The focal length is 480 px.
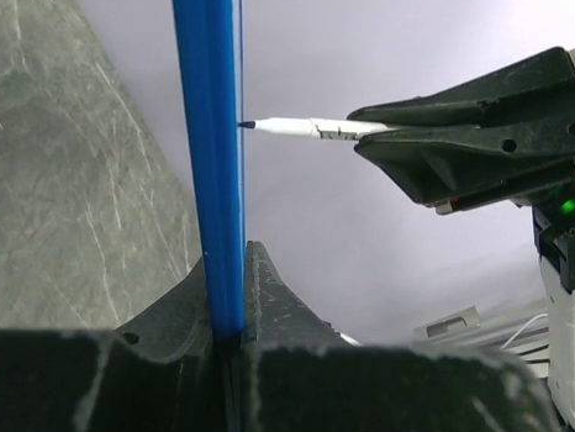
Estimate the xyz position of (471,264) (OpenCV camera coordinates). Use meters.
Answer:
(0.280, 0.073, 0.752)

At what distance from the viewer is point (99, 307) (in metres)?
0.420

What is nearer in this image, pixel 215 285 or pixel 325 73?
pixel 215 285

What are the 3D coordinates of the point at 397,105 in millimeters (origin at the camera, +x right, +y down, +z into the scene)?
(58, -58, 254)

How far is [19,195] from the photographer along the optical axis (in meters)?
0.378

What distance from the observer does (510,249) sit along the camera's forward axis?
2.413 feet

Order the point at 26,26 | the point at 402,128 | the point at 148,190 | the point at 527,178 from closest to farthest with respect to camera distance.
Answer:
the point at 402,128 < the point at 527,178 < the point at 26,26 < the point at 148,190

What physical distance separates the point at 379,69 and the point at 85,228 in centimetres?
41.6

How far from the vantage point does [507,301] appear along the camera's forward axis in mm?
782

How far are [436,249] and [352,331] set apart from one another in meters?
0.197

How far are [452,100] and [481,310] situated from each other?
2.016 feet

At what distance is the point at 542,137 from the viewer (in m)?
0.249

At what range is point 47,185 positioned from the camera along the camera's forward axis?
41.5cm

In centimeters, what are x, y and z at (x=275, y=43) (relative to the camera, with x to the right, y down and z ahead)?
(-1.5, -22.6, 62.5)

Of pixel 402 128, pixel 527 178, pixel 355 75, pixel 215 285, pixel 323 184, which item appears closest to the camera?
pixel 215 285

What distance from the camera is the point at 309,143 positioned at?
0.678m

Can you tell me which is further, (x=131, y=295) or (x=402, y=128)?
(x=131, y=295)

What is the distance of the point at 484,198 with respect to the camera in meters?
0.292

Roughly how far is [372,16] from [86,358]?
2.099ft

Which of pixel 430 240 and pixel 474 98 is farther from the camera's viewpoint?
pixel 430 240

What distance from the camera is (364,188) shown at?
27.64 inches

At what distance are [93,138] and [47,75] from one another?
78 mm

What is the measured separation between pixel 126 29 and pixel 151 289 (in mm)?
353
